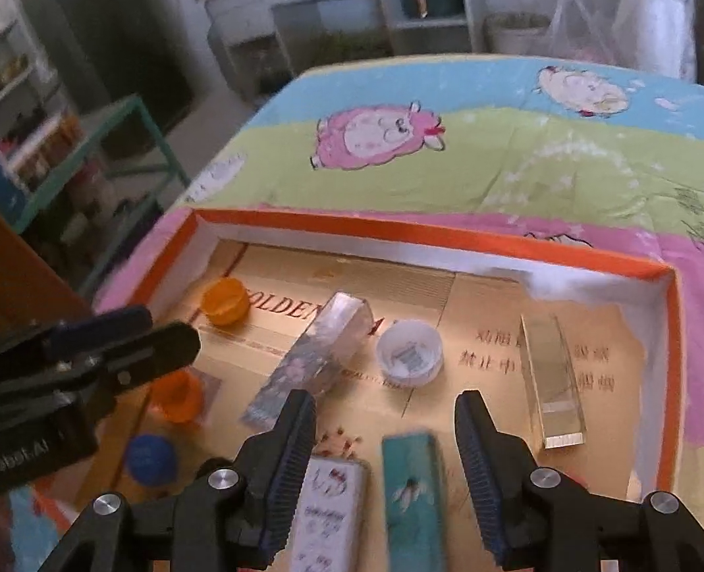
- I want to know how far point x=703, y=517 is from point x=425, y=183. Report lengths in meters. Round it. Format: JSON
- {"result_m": 0.26}
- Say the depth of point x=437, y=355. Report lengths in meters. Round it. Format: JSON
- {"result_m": 0.18}
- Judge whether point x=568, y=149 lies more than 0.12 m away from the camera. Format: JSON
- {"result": true}
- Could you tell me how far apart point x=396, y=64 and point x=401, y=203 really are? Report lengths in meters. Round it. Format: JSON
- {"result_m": 0.26}
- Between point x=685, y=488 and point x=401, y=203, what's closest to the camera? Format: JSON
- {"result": "point x=685, y=488"}
